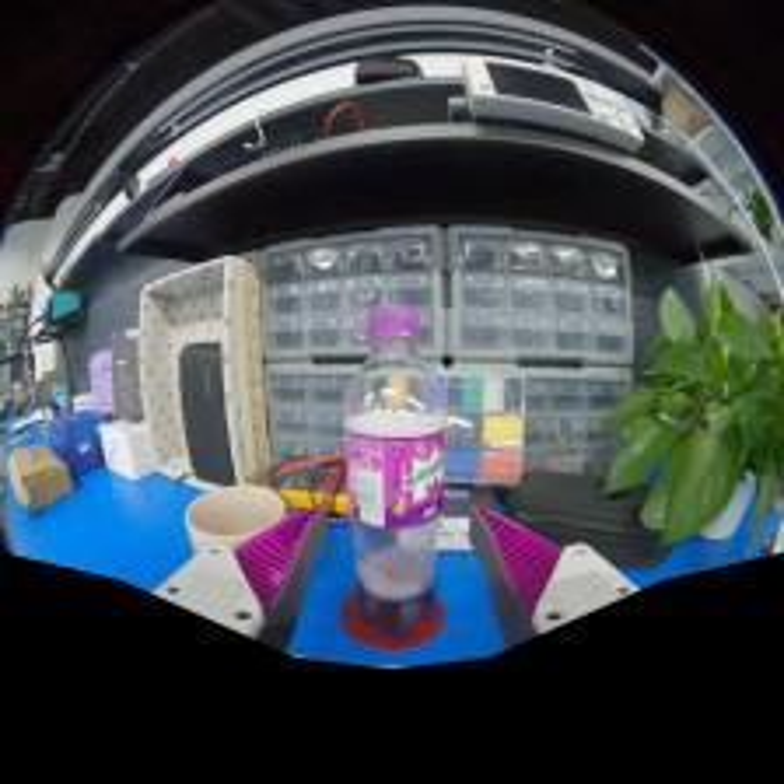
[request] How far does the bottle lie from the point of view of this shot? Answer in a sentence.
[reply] It's roughly 0.153 metres from the lens.
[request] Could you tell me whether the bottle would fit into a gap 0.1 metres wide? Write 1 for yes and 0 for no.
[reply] 1
